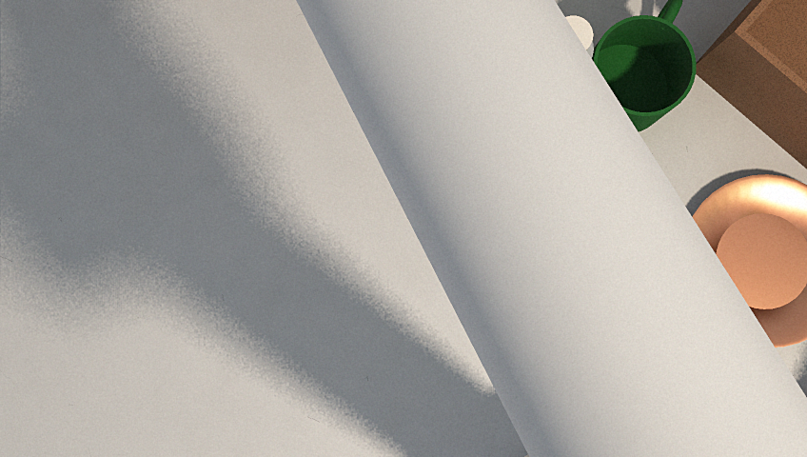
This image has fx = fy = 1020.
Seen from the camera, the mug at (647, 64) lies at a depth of 90.3 cm.
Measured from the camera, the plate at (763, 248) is 88.9 cm away.
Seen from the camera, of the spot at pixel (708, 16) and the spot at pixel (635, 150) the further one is the spot at pixel (708, 16).
